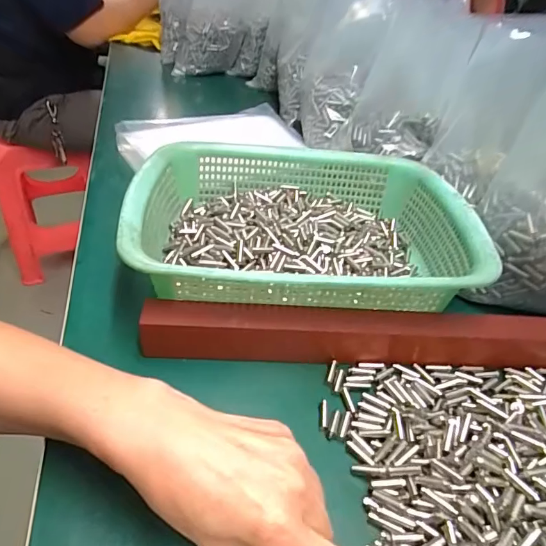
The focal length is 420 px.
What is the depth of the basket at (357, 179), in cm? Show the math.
Opposite edges: (118, 217), (491, 237)
Real size ≈ 35.0 cm
Size in pixels = √((491 − 118)² + (237 − 217)²) = 374 px
Depth = focal length × real size / size in pixels = 420 × 35.0 / 374 = 39.3 cm
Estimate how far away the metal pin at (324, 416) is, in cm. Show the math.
Opposite edges: (323, 398), (324, 431)
Real size ≈ 2.2 cm
Size in pixels = √((324 − 323)² + (431 − 398)²) = 33 px
Depth = focal length × real size / size in pixels = 420 × 2.2 / 33 = 28.0 cm
